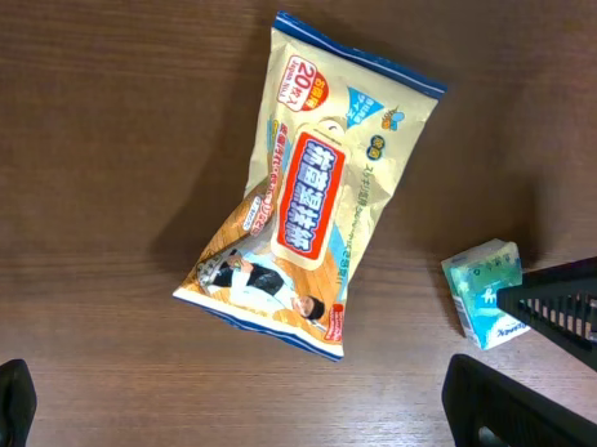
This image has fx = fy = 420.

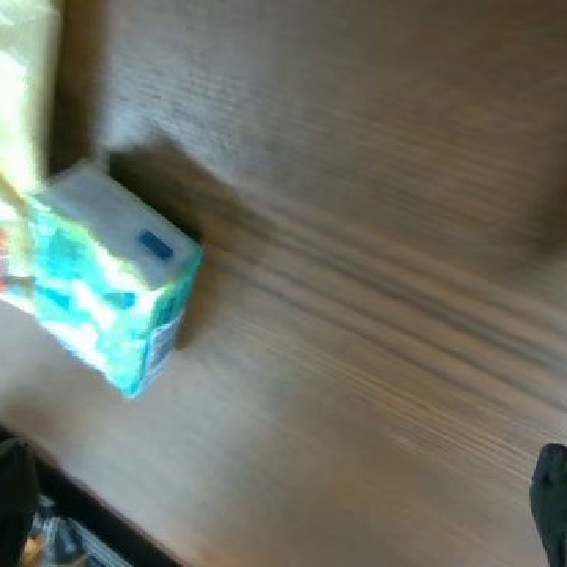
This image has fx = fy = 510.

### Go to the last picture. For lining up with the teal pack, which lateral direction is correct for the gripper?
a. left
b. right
a

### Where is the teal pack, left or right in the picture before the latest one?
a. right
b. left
a

